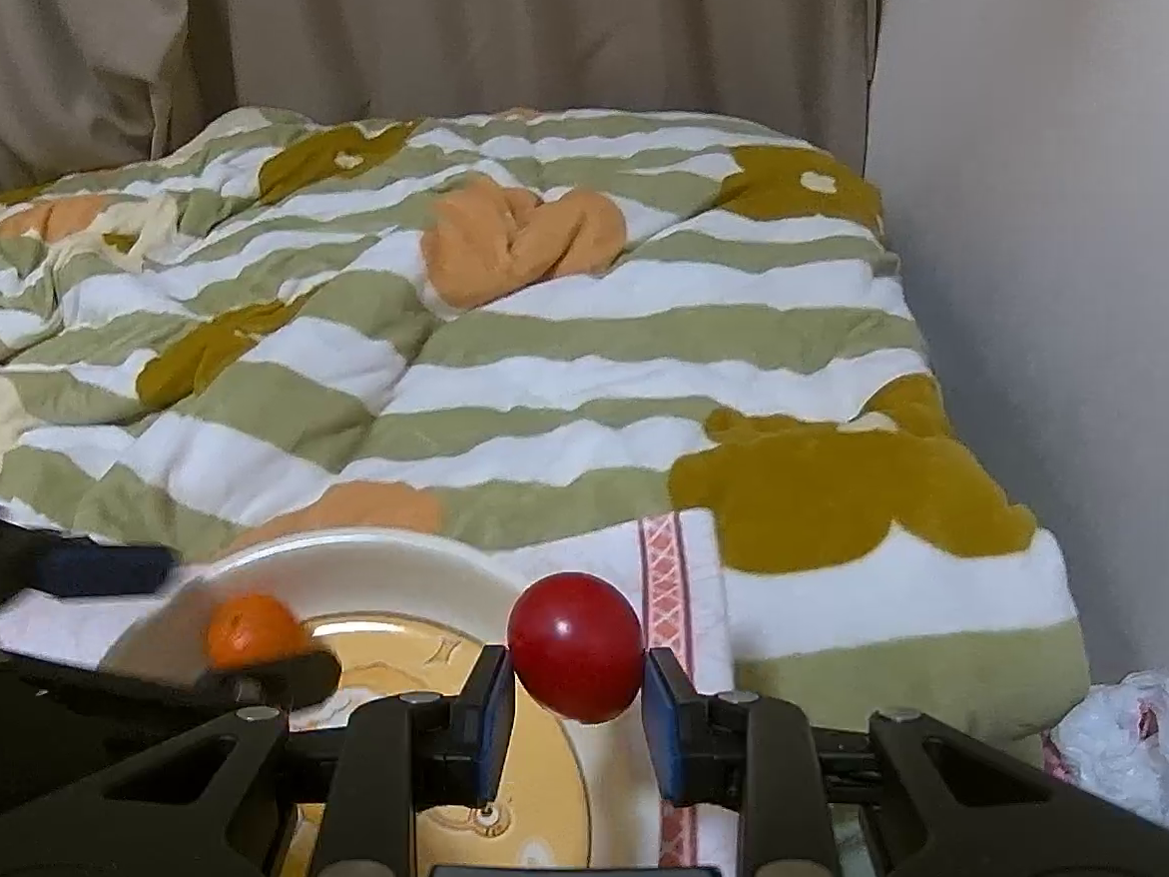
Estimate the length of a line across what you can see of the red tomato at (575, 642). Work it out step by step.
True size ≈ 2.8 cm
Edge pixels: (575, 572), (575, 719)
Apparent size = 719 - 572 = 147 px
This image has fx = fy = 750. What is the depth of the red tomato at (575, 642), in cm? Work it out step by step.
Depth = focal length · true size / apparent size = 750 · 2.8 / 147 = 14.3 cm
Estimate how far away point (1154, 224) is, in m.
0.450
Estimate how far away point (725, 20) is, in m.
1.071
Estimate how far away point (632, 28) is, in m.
1.083
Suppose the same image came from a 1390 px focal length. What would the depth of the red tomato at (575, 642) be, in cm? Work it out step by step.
Depth = focal length · true size / apparent size = 1390 · 2.8 / 147 = 26.5 cm
